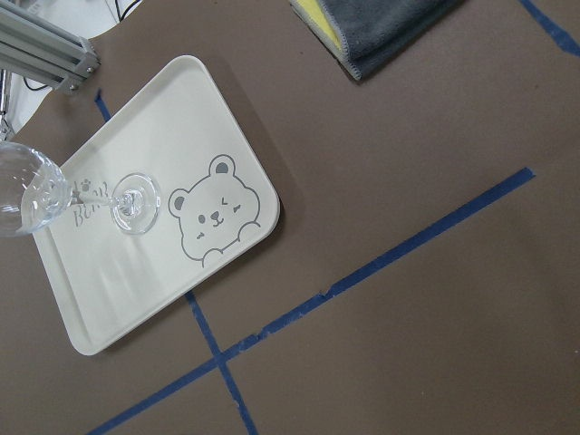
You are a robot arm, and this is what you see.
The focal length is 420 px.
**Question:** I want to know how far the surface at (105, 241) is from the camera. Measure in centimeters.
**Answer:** 48.8 centimeters

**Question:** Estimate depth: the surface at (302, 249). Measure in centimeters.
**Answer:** 38.6 centimeters

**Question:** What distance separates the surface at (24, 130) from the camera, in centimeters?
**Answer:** 56.6 centimeters

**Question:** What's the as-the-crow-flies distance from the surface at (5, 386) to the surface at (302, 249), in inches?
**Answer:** 18.1 inches

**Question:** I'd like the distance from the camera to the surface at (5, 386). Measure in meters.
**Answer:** 0.547 meters

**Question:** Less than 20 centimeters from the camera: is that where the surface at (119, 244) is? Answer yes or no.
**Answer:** no

